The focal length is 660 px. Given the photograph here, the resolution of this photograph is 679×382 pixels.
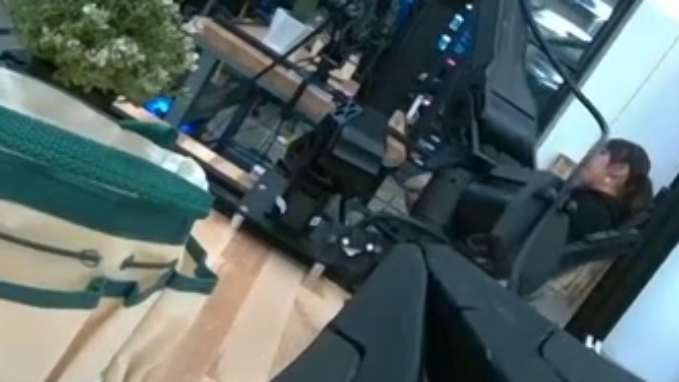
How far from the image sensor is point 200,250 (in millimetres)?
419

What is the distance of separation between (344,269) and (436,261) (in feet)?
2.397

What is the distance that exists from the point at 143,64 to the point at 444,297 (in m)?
0.633

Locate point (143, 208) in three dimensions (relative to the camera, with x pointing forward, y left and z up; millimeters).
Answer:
(331, 97, -8)

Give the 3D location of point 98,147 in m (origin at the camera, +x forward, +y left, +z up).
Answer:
(0.314, 0.113, 0.021)

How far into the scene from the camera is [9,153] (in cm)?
30.0

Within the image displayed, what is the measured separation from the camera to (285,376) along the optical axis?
0.066m

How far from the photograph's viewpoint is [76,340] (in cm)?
35.6

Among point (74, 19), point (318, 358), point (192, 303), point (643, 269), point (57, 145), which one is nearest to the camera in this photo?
point (318, 358)

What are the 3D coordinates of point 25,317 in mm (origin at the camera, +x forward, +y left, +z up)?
(329, 153, -62)

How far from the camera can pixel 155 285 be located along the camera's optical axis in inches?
14.48

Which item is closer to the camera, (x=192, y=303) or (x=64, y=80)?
(x=192, y=303)

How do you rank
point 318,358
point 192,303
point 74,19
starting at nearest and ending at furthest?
point 318,358
point 192,303
point 74,19

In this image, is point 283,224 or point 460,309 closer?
point 460,309

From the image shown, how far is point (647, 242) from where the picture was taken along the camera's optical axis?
2.552ft

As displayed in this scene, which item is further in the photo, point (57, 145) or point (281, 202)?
point (281, 202)

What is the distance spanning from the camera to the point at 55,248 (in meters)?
0.323

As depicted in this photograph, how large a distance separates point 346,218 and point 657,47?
150.87 inches

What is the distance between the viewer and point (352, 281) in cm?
82.4

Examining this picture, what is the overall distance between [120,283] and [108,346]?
0.171ft

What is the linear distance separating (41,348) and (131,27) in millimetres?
396

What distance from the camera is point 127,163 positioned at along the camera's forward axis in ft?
1.046

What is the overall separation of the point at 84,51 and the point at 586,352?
652mm
